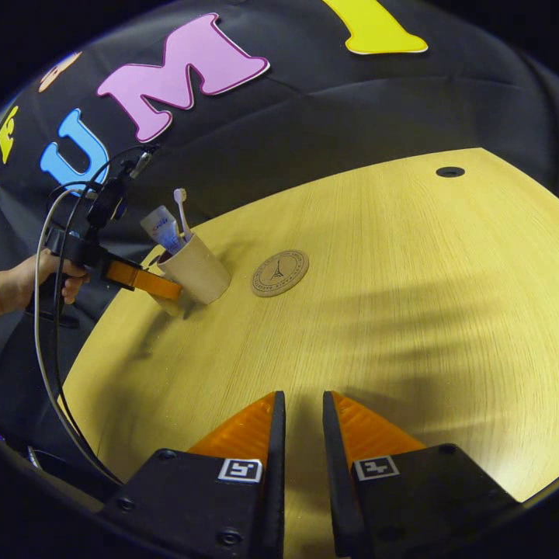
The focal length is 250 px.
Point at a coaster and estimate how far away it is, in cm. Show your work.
Pixel: (279, 272)
Edges: (252, 291), (306, 255)
Apparent size = sqrt((306 - 252)**2 + (291 - 255)**2) = 65 px
True size ~ 9.5 cm
Depth = focal length * true size / apparent size = 250 * 9.5 / 65 = 36.5 cm
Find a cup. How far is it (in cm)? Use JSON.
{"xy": [196, 271], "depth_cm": 35.0}
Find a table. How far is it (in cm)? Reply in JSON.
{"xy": [414, 310], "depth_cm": 21.1}
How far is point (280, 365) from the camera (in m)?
0.236
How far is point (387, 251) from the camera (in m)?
0.284
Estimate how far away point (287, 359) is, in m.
0.238
